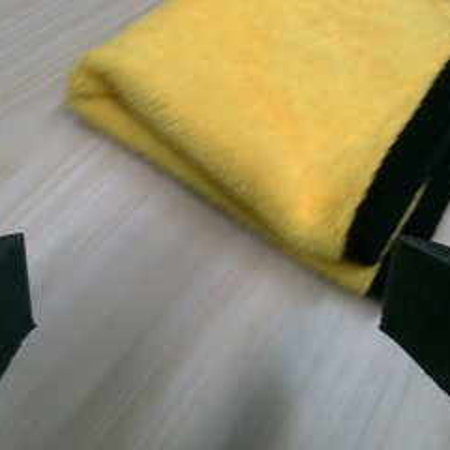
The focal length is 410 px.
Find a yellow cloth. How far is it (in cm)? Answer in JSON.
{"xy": [259, 92], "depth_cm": 17.7}
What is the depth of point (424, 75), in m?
0.190
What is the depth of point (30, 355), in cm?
13.2
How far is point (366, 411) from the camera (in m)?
0.129
